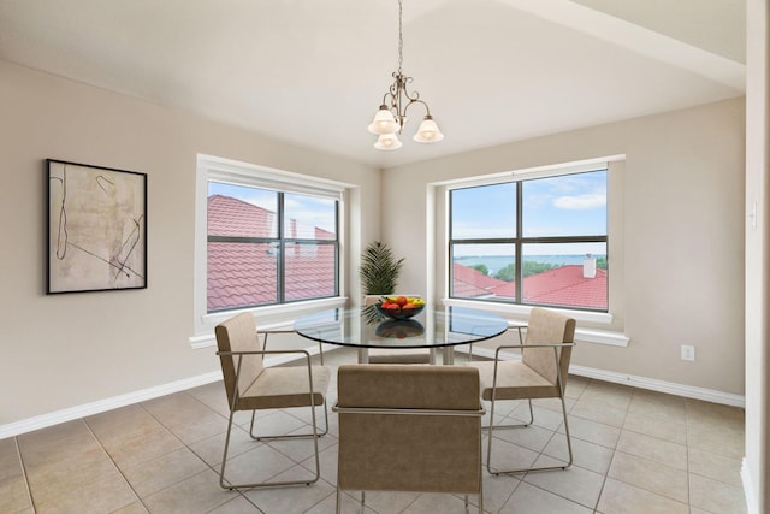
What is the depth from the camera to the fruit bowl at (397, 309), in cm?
234.8
